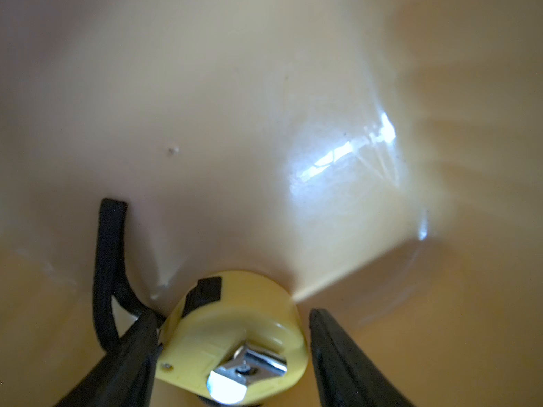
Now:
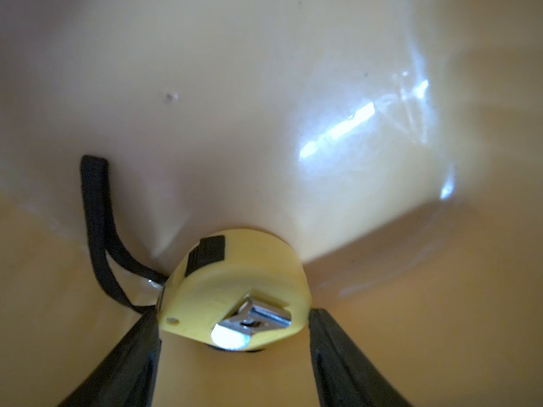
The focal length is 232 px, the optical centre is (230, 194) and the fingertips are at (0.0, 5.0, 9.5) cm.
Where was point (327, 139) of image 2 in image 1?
[314, 187]
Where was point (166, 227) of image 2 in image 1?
[165, 268]
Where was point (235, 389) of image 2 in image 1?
out of view
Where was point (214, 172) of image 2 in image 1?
[211, 217]
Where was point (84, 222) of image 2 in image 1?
[93, 264]
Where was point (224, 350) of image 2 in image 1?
[220, 404]
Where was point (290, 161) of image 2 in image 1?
[281, 207]
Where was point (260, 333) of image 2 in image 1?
[256, 383]
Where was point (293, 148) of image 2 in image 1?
[283, 196]
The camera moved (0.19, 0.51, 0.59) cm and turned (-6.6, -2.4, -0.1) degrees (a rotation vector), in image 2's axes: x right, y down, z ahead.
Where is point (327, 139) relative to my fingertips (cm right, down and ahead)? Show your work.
In image 1: (314, 187)
Lens distortion: small, but non-square pixels can throw off triangulation
Estimated depth ≈ 7.7 cm
Right of the camera = (x − centre x) × depth / focal length = (327 − 230) × 7.7 / 232 = 3.2 cm
Down from the camera = (y − centre y) × depth / focal length = (139 − 194) × 7.7 / 232 = -1.8 cm
Offset = (right, down, depth) − fingertips = (3.2, -1.8, 7.7) − (0.0, 5.0, 9.5) = (3.2, -6.8, -1.8) cm
Is that point where the fingertips would close? no
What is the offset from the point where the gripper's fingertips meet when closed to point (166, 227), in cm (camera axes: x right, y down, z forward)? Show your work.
In image 1: (165, 268)
Lens distortion: small, but non-square pixels can throw off triangulation
Estimated depth ≈ 9.6 cm
Right of the camera = (x − centre x) × depth / focal length = (166 − 230) × 9.6 / 232 = -2.6 cm
Down from the camera = (y − centre y) × depth / focal length = (227 − 194) × 9.6 / 232 = 1.4 cm
Offset = (right, down, depth) − fingertips = (-2.6, 1.4, 9.6) − (0.0, 5.0, 9.5) = (-2.6, -3.6, 0.1) cm
Is that point where the fingertips would close? no
